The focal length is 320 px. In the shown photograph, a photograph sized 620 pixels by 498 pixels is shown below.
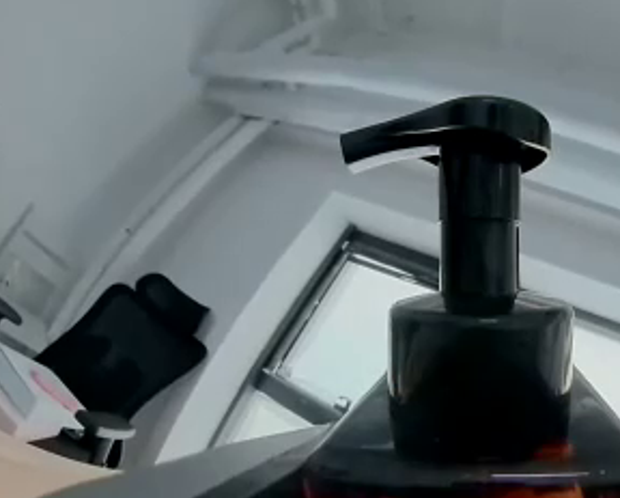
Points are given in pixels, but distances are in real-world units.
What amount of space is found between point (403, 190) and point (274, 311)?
0.803 metres

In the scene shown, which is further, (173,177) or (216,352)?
(173,177)

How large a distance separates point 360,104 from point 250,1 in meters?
1.266

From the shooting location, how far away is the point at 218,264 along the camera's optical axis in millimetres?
1633

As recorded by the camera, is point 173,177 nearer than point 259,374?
No

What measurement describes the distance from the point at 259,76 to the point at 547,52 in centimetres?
166.5

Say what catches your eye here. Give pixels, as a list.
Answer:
- soap dispenser [478, 455]

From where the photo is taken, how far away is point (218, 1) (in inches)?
72.68

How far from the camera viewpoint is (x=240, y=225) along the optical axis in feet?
5.667

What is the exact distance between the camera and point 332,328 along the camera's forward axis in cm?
157.6

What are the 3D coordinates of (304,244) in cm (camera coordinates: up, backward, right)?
(2.0, -158.3, -2.6)

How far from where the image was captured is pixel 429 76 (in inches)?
41.31

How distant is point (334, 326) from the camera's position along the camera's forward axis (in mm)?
1579

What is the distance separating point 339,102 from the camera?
4.862ft

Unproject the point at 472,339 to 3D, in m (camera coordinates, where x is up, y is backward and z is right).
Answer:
(-0.022, -0.070, 0.038)

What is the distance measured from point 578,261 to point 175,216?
1.868m

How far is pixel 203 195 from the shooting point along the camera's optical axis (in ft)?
6.297
